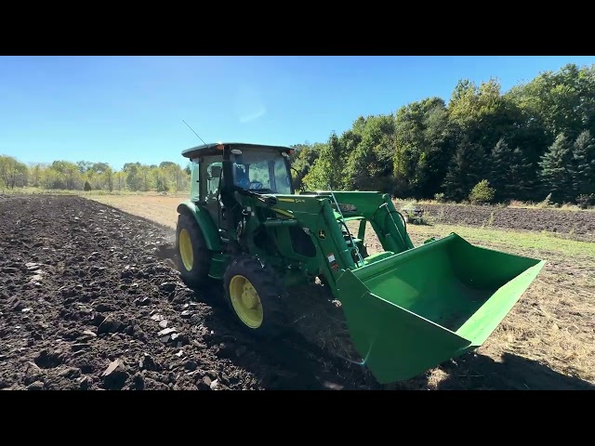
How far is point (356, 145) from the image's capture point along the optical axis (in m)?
42.2

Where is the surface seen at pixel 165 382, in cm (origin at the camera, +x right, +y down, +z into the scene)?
(-134, 161, 326)

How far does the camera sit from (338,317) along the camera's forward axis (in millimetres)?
4676

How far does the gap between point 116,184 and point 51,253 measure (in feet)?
235

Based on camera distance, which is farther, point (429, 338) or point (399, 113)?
point (399, 113)

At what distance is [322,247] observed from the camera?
3807 millimetres

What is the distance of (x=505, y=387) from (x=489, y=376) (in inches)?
6.4

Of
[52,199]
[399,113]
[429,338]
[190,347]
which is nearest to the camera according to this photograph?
[429,338]

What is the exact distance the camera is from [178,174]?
69375mm

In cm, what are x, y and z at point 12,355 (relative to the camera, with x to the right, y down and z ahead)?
(-319, 148, 361)

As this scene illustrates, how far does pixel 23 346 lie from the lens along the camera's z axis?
12.5 feet

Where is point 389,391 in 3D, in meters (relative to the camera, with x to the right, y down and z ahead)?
(0.89, 1.64, 3.14)

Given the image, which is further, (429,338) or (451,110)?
(451,110)

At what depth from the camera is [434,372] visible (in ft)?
11.1

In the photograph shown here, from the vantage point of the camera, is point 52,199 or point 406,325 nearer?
point 406,325

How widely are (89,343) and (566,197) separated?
1285 inches

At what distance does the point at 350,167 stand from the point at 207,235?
3549cm

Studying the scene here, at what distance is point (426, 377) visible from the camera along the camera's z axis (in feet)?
10.9

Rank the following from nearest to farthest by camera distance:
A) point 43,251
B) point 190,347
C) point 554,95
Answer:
point 190,347 < point 43,251 < point 554,95

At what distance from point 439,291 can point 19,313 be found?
578 centimetres

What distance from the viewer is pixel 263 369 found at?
3.42m

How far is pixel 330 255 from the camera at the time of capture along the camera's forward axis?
3725 mm

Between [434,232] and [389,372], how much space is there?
1248cm
